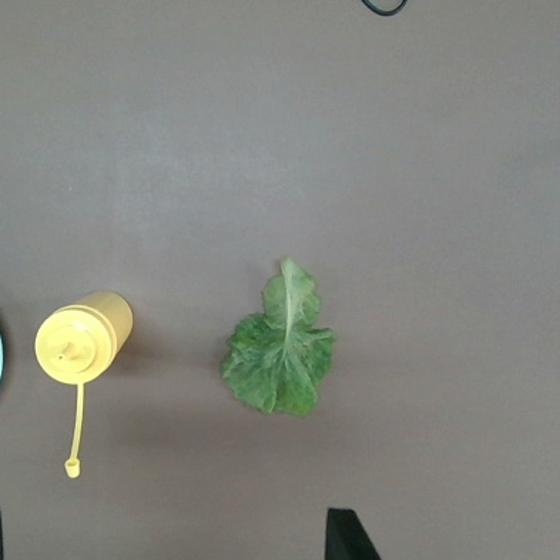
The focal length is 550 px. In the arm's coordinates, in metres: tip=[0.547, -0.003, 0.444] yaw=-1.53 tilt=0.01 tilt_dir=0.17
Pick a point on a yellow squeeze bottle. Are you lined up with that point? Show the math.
Yellow squeeze bottle: at (80, 339)
Going straight down, the gripper lands at: (192, 332)
Gap right in the image ≈ -0.084 m
Gap up in the image ≈ 0.017 m
Image right, in the arm's axes = (cos(yaw), sin(yaw)) = (cos(-1.53), sin(-1.53)) = (0.041, -0.999)
Image up, in the arm's axes = (-sin(yaw), cos(yaw)) = (0.999, 0.041)
Move = gap right × image right + gap up × image up = -0.084 × (0.041, -0.999) + 0.017 × (0.999, 0.041) = (0.014, 0.085) m
Goal = tip + move = (0.547, -0.003) + (0.014, 0.085) = (0.561, 0.082) m
Length of the move = √(0.014² + 0.085²) = 0.086 m
Lined up (within 0.02 m)? 0.086 ≥ 0.02, so no
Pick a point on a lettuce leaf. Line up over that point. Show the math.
Lettuce leaf: at (277, 362)
Going straight down, the gripper lands at: (192, 332)
Gap right in the image ≈ 0.091 m
Gap up in the image ≈ -0.032 m
Image right, in the arm's axes = (cos(yaw), sin(yaw)) = (cos(-1.53), sin(-1.53)) = (0.041, -0.999)
Image up, in the arm's axes = (-sin(yaw), cos(yaw)) = (0.999, 0.041)
Move = gap right × image right + gap up × image up = 0.091 × (0.041, -0.999) + (-0.032) × (0.999, 0.041) = (-0.028, -0.092) m
Goal = tip + move = (0.547, -0.003) + (-0.028, -0.092) = (0.519, -0.095) m
Length of the move = √((-0.028)² + (-0.092)²) = 0.096 m
Lined up to begin with (within 0.02 m)? 0.096 ≥ 0.02, so no
